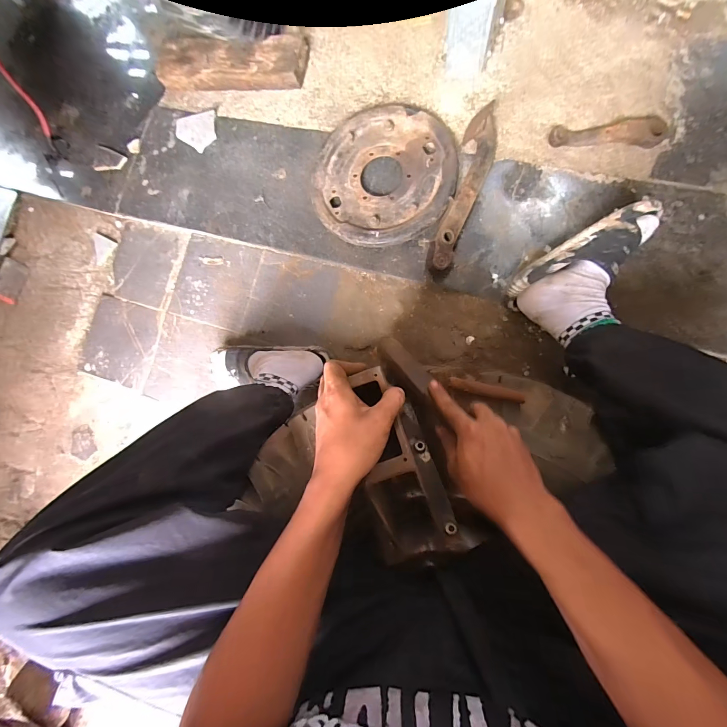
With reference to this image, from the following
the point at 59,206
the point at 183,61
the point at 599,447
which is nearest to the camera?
the point at 599,447

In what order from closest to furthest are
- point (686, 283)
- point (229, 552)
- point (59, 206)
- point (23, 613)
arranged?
1. point (23, 613)
2. point (229, 552)
3. point (686, 283)
4. point (59, 206)

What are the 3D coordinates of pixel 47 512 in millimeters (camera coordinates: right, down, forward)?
(-335, 157, 367)

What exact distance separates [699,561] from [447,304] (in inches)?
19.56

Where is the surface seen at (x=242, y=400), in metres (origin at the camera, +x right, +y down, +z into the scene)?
(-0.185, 0.057, 0.528)

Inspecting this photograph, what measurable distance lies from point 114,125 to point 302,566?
103.6cm

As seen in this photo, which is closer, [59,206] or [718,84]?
[718,84]

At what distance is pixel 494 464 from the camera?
13.62 inches

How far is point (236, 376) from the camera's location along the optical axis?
2.252 ft

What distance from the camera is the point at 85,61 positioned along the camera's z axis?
32.22 inches

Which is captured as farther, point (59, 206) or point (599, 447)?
point (59, 206)

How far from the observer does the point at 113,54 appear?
81.2 cm

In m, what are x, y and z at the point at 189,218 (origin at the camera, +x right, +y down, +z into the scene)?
(-0.394, -0.327, 0.782)

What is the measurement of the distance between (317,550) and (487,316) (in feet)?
1.734

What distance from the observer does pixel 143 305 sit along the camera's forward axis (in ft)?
2.613

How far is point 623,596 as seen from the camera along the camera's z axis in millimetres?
274

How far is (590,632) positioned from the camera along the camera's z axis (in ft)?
0.922

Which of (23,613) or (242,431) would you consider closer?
(23,613)

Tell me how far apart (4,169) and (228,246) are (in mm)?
721

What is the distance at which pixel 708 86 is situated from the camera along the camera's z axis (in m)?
0.613

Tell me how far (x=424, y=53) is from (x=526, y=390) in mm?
709

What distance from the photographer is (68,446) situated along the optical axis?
807 millimetres

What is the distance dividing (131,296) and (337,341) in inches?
19.94
